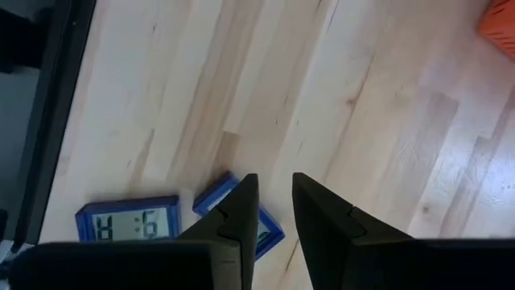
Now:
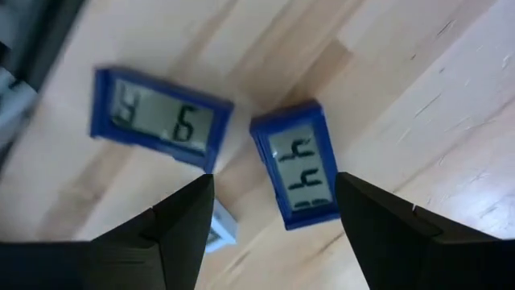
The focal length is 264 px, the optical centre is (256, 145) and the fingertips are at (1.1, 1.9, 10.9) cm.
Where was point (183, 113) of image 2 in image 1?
[145, 217]
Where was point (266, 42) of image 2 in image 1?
[182, 150]
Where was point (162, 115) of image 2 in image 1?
[131, 225]
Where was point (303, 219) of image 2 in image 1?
[262, 249]
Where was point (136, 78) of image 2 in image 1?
[104, 207]
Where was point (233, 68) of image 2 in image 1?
[167, 173]
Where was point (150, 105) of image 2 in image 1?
[120, 221]
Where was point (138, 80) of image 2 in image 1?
[106, 209]
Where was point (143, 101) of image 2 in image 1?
[114, 220]
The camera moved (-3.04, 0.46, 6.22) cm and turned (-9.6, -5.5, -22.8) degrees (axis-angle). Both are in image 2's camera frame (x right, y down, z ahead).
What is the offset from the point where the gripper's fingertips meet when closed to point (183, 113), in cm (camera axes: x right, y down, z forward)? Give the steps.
Match in image 1: (145, 217)
Lens distortion: small
Without the rotation = (145, 217) rotated by (9.6, 5.5, 22.8) degrees = (165, 130)
Parallax in x = 165 - 183 = -18 px
Pixels from centre = 165 - 256 = -91 px
Depth = (focal length * move right - pixels from centre * move ahead) / parallax = (264 * (-3.04) - (-91) * 6.22) / (-18) = (-802.56 - (-566.02)) / (-18) = -236.54 / (-18) = 13.1 cm
Right of the camera = (x - centre x) * depth / focal length = (183 - 256) * 13.1 / 264 = -3.6 cm
Down from the camera = (y - centre y) * depth / focal length = (113 - 145) * 13.1 / 264 = -1.6 cm
Offset = (right, down, depth) - fingertips = (-3.6, -1.6, 13.1) - (1.1, 1.9, 10.9) = (-4.7, -3.5, 2.2) cm
Between the fingers? no
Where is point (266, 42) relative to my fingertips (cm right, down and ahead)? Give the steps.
Match in image 1: (182, 150)
Lens distortion: small
Without the rotation = (182, 150) rotated by (9.6, 5.5, 22.8) degrees = (219, 83)
Parallax in x = 219 - 266 = -47 px
Pixels from centre = 219 - 256 = -37 px
Depth = (focal length * move right - pixels from centre * move ahead) / parallax = (264 * (-3.04) - (-37) * 6.22) / (-47) = (-802.56 - (-230.14)) / (-47) = -572.42 / (-47) = 12.2 cm
Right of the camera = (x - centre x) * depth / focal length = (266 - 256) * 12.2 / 264 = 0.5 cm
Down from the camera = (y - centre y) * depth / focal length = (42 - 145) * 12.2 / 264 = -4.8 cm
Offset = (right, down, depth) - fingertips = (0.5, -4.8, 12.2) - (1.1, 1.9, 10.9) = (-0.6, -6.7, 1.3) cm
Between the fingers? no
